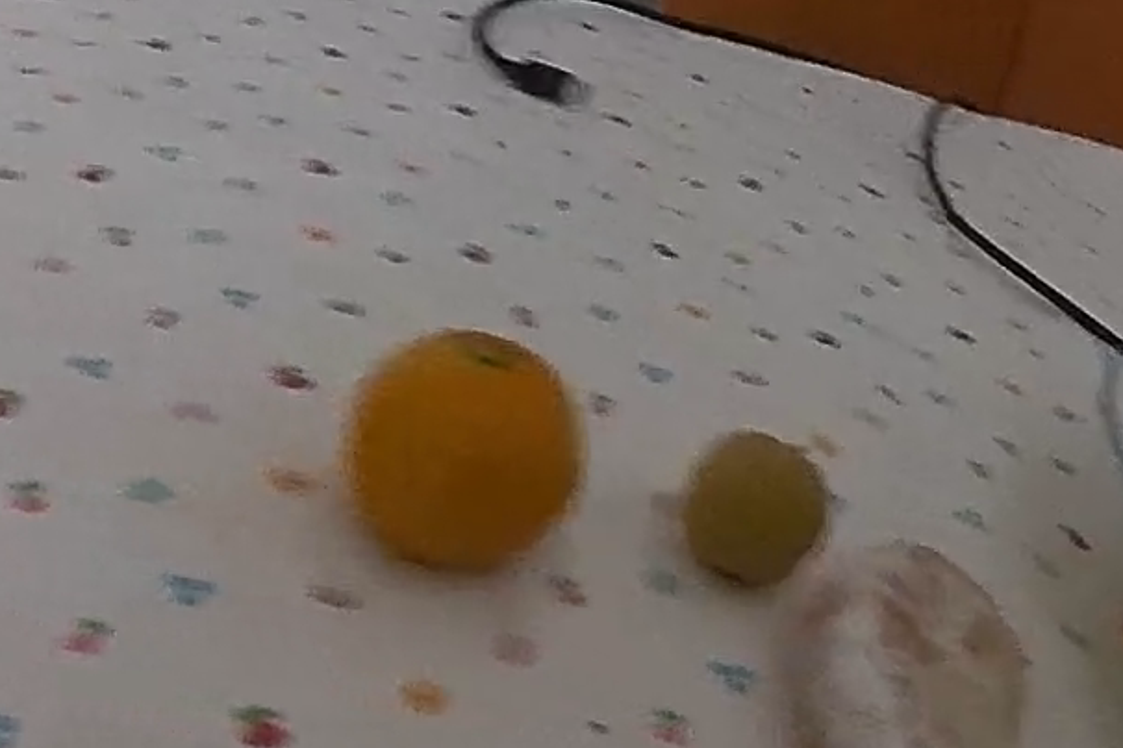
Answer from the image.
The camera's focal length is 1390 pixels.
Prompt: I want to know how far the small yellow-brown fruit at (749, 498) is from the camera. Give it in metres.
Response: 0.243

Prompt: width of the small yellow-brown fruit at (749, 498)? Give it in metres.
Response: 0.026

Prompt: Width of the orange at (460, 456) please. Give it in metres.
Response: 0.038

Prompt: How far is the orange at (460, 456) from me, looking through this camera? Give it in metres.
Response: 0.213

